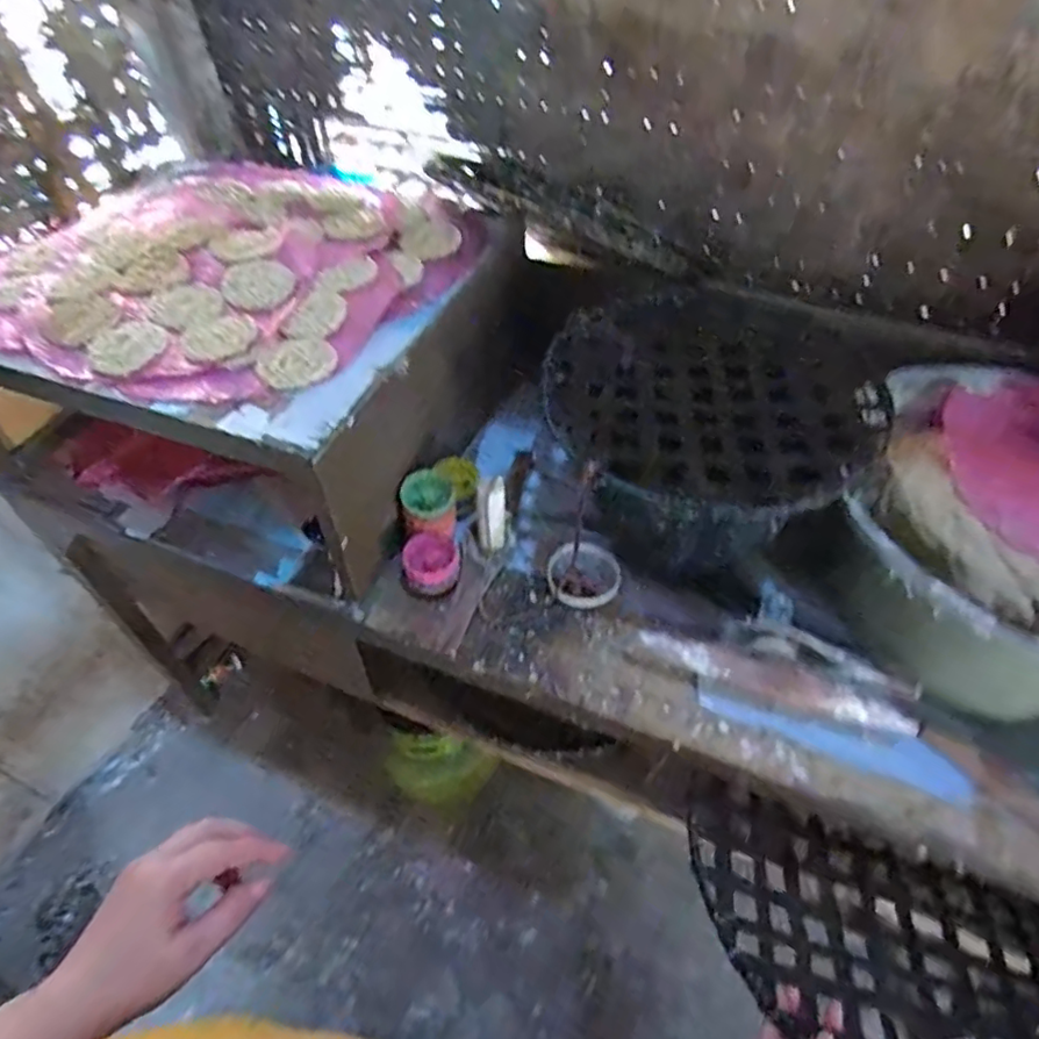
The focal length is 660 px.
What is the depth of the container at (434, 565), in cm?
78.7
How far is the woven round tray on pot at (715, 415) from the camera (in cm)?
72.7
